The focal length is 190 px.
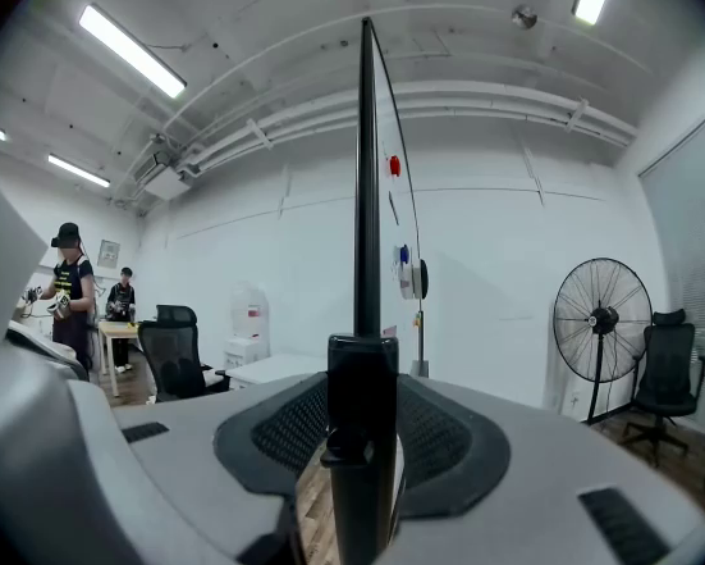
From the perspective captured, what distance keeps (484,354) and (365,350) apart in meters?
1.594

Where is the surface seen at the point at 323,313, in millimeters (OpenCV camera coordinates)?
(-251, 262, 1625)

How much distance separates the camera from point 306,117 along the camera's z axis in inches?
56.17

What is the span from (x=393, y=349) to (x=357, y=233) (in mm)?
71

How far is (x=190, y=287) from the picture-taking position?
2211 millimetres

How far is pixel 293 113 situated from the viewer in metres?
1.318

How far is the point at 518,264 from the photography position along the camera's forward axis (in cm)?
123.5

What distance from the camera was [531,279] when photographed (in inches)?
46.85

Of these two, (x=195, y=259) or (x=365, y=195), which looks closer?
(x=365, y=195)

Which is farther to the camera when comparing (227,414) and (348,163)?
(348,163)

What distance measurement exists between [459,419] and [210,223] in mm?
3066

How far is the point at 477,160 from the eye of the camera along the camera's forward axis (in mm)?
1423

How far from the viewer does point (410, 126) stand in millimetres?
1659

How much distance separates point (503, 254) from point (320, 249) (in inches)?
61.16

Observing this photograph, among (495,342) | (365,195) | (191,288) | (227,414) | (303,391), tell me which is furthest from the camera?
(191,288)

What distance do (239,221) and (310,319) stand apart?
1492mm

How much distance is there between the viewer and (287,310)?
1.725 meters

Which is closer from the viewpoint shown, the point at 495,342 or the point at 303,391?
the point at 303,391

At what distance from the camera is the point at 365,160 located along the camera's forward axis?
120 millimetres

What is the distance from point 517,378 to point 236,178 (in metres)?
3.776

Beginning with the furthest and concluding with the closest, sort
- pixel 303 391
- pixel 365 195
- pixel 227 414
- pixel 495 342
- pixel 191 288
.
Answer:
pixel 191 288
pixel 495 342
pixel 365 195
pixel 303 391
pixel 227 414

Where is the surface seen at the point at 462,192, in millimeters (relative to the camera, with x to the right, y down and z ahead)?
(946, -777, 1431)

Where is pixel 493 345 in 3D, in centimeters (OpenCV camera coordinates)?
(106.8, 48.5, 122.9)
